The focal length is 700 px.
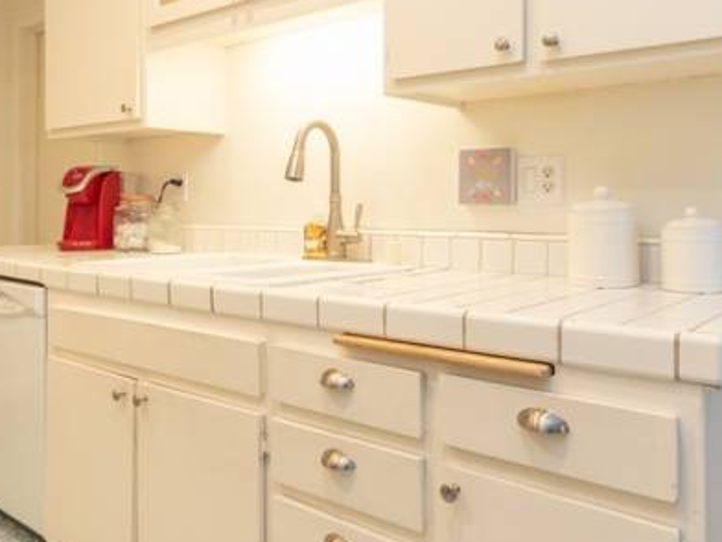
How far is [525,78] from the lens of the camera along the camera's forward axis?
1.43 meters

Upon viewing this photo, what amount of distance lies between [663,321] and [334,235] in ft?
3.96

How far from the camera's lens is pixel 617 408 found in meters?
0.98

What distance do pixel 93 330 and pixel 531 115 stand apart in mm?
1242

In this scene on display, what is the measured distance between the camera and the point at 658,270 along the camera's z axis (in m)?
1.50

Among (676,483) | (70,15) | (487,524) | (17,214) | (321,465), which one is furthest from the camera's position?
(17,214)

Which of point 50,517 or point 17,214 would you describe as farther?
point 17,214

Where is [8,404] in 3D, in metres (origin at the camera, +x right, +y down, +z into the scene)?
(-1.05, 0.39, 2.26)

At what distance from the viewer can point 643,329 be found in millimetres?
966

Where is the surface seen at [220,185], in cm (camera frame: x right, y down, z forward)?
(-51, -32, 261)

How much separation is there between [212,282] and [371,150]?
2.40 feet

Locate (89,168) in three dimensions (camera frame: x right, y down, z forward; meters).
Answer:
(-1.04, -0.40, 2.78)

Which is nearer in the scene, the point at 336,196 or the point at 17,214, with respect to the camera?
the point at 336,196

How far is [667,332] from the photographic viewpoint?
936 millimetres

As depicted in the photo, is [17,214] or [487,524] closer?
[487,524]

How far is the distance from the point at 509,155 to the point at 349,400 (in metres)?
0.80

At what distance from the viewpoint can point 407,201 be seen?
2.01 m

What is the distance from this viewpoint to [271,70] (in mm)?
2383

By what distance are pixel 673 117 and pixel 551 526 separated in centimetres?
93

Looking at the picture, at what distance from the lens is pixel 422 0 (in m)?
1.52

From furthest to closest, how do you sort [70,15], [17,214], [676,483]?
[17,214] → [70,15] → [676,483]

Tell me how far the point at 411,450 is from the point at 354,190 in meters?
1.08

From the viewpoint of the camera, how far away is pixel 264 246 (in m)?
2.43
